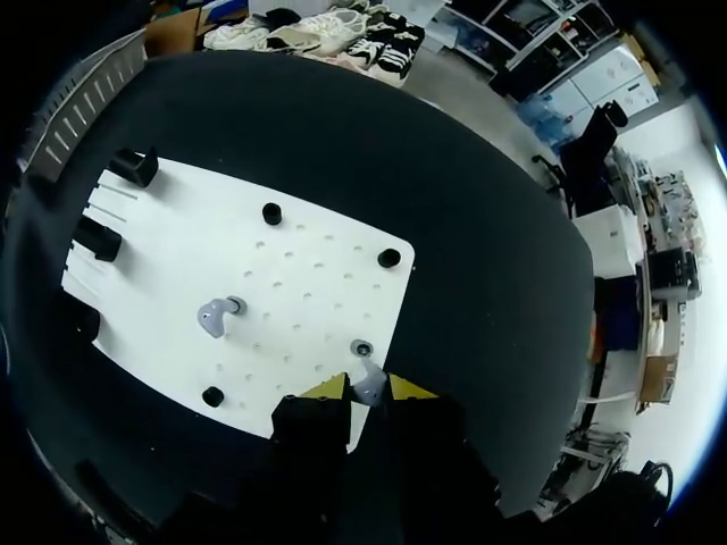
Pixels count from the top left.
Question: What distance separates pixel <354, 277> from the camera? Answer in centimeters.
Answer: approximately 15.3 cm

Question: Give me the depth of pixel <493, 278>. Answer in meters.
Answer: approximately 0.200 m

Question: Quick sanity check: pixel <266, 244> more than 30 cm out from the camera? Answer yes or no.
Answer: no

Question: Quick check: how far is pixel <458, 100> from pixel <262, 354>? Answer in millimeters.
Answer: approximately 2076 mm

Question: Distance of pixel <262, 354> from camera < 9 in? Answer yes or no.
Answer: yes

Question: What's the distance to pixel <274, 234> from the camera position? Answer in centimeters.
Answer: approximately 14.1 cm

